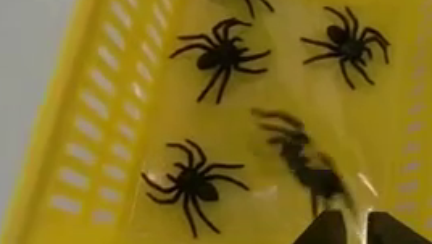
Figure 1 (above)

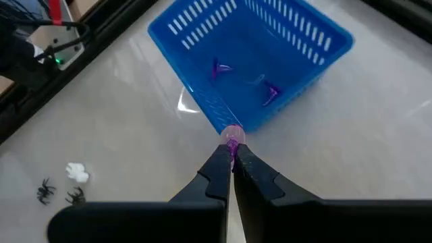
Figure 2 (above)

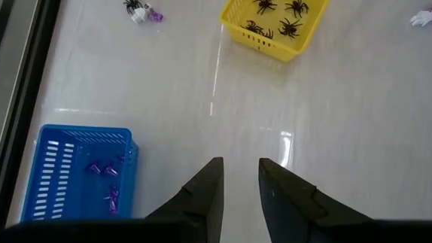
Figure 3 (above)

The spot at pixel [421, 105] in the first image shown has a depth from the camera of 171 mm.
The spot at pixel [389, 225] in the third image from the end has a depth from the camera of 92 mm.
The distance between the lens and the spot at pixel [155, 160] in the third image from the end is 182 mm.
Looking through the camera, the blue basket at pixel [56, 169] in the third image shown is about 304 mm away.
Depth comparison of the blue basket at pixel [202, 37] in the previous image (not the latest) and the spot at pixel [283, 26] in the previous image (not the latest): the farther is the blue basket at pixel [202, 37] in the previous image (not the latest).
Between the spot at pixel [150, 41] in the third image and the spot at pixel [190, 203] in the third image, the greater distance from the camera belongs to the spot at pixel [150, 41] in the third image.
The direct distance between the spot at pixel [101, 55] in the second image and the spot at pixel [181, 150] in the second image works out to 209 mm.
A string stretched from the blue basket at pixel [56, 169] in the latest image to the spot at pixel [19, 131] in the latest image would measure 97 mm.
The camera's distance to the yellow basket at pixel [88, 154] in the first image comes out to 152 mm.
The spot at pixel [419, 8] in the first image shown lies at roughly 189 mm from the camera.
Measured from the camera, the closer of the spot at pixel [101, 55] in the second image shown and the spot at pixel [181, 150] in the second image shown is the spot at pixel [181, 150] in the second image shown.
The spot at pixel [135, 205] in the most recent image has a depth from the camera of 318 mm.
